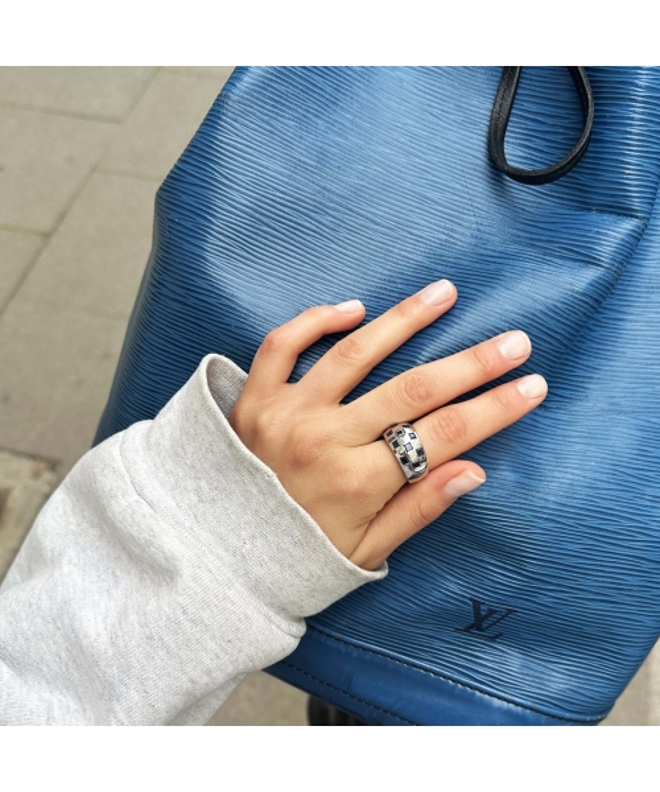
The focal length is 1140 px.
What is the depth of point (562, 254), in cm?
43.1
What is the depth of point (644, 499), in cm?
43.5
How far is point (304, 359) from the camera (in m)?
0.47
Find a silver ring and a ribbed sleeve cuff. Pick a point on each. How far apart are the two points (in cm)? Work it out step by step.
Silver ring: at (407, 450), depth ≈ 44.8 cm
Ribbed sleeve cuff: at (239, 498), depth ≈ 44.6 cm
Offset across the image ≈ 6.8 cm
Depth offset = 44.8 − 44.6 = 0.2 cm
Total distance = √(offset across the image² + depth offset²) = √(6.8² + 0.2²) = 6.8 cm
